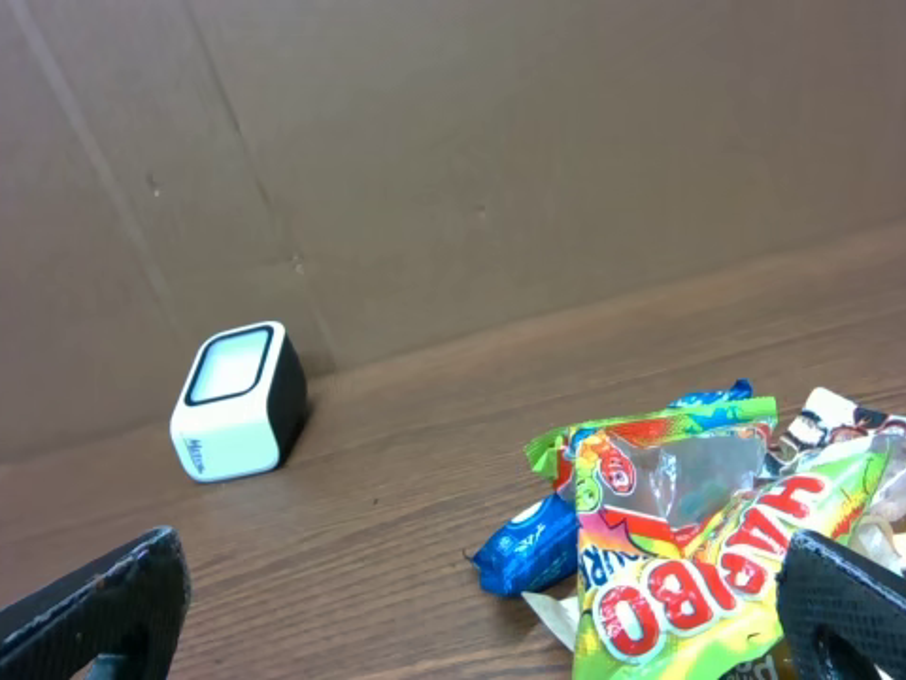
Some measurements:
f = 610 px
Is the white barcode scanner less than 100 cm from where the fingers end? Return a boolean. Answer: True
